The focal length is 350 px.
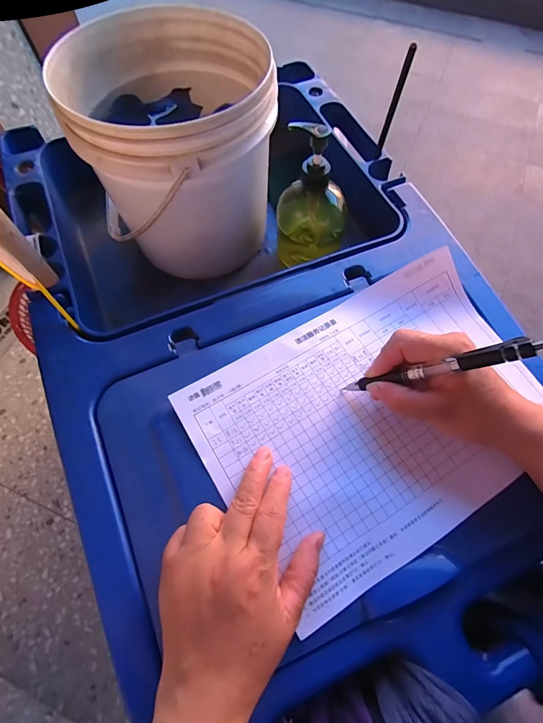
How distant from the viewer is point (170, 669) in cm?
22.0

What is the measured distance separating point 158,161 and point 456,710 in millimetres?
486

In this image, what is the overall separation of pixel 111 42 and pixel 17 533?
1.316 meters

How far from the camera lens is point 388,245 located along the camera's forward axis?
0.396 metres

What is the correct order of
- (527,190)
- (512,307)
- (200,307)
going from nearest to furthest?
(200,307) → (512,307) → (527,190)

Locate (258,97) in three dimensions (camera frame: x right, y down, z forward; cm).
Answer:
(-1.1, -23.2, 31.4)

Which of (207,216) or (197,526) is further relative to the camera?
(207,216)

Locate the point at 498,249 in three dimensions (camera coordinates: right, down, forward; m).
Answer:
(1.052, -0.514, 1.612)

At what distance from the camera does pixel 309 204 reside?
1.381ft

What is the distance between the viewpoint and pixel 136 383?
0.323 metres

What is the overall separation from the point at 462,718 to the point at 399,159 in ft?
8.103

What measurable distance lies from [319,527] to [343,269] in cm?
25.5

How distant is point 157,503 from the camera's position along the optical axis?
289mm

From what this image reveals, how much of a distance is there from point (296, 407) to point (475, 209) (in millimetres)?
1905

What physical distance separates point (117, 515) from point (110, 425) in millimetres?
76

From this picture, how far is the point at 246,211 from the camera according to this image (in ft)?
1.330

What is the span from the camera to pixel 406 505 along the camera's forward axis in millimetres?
274

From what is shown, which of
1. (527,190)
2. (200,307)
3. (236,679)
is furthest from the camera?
(527,190)

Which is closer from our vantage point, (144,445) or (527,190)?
(144,445)

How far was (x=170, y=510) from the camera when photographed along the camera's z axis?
28.5 centimetres

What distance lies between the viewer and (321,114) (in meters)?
0.498

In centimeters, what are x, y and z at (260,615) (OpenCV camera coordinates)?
(-0.7, 16.0, 21.7)

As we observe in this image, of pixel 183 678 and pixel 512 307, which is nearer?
pixel 183 678
